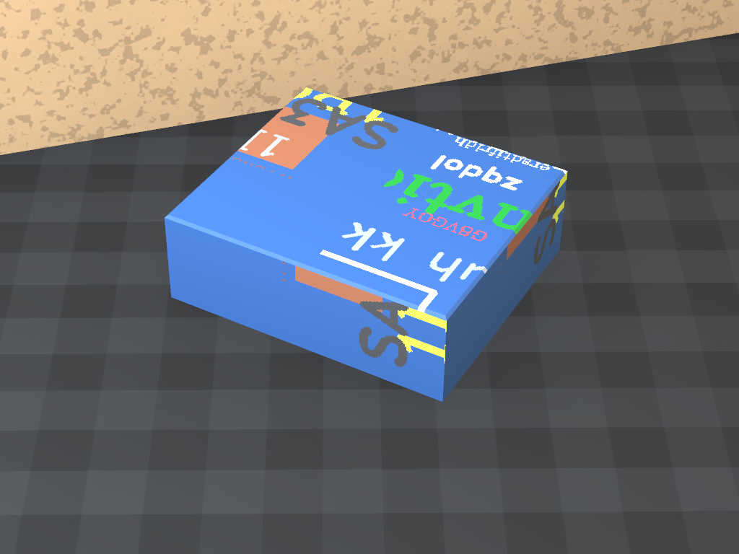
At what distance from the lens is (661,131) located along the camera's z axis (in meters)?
0.526

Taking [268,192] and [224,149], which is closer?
[268,192]

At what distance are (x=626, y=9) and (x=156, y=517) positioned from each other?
0.800 ft

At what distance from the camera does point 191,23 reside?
0.501 metres

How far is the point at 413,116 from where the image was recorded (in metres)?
0.531

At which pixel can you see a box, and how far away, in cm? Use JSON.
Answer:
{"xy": [368, 239], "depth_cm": 43.6}

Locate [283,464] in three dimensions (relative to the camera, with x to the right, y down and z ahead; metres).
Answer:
(-0.021, 0.046, 0.414)

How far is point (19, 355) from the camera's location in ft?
1.455

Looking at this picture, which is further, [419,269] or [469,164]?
[469,164]

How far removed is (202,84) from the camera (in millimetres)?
515

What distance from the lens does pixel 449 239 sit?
43.6cm

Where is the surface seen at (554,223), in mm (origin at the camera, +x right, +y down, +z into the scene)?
(51, -15, 466)

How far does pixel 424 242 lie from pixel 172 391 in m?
0.075

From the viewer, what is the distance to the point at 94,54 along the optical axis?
0.497 metres

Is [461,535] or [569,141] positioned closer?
[461,535]

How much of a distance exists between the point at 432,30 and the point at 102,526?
0.205 meters

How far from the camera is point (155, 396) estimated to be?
432mm

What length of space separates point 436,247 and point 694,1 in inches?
6.67
